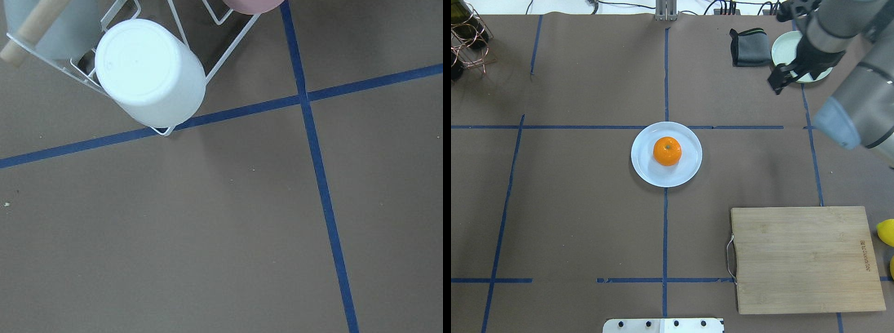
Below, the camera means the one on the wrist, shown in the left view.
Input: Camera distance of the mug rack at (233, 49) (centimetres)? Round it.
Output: 41
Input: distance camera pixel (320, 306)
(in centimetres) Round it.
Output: 40
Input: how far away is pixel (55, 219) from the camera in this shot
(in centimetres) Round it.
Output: 43
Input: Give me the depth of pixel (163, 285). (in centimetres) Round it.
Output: 41
